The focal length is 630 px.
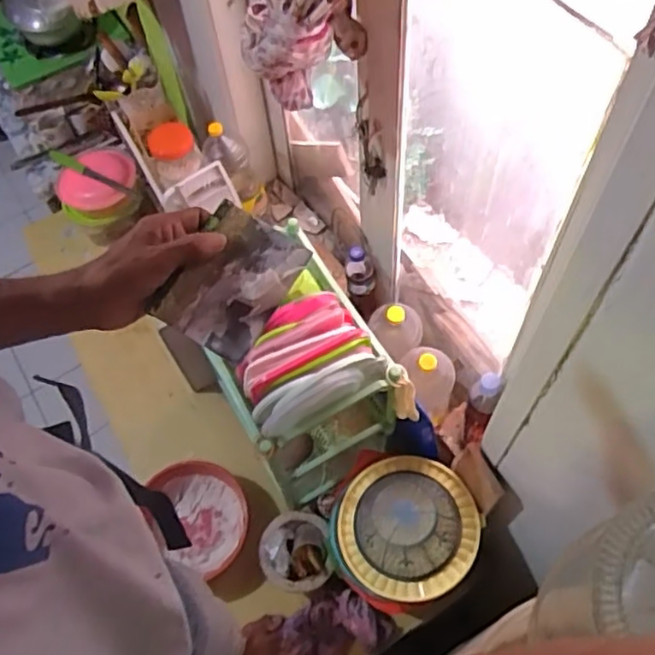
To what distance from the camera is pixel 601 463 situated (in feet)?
2.507

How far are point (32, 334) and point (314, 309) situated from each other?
22.85 inches

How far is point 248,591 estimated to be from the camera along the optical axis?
1.329m

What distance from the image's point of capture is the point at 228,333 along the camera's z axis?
1.691 feet

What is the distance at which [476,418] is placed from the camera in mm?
1128

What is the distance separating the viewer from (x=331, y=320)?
1.025 m

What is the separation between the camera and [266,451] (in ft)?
3.306

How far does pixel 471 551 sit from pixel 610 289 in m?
0.712

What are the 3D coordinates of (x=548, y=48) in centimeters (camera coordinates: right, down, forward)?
(22.2, -28.1, 63.5)

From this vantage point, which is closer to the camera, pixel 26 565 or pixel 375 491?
pixel 26 565

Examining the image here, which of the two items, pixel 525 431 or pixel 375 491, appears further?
pixel 375 491

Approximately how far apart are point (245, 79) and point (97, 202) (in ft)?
1.915

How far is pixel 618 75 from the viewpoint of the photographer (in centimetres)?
57.7

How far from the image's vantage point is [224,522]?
1.477m

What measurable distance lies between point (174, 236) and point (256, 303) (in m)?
0.085

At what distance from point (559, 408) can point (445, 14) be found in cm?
50.1

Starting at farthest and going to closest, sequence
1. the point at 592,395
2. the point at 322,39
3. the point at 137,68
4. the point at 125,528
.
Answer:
the point at 137,68 > the point at 322,39 > the point at 592,395 > the point at 125,528

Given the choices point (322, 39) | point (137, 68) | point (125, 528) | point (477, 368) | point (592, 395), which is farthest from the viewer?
point (137, 68)

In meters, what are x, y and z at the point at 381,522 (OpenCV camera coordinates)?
(0.095, 0.342, 1.106)

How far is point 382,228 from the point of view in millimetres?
1270

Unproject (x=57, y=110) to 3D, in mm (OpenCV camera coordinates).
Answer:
(-823, -661, 1927)

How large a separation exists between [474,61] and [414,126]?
1.385 metres

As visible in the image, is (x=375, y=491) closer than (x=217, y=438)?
Yes
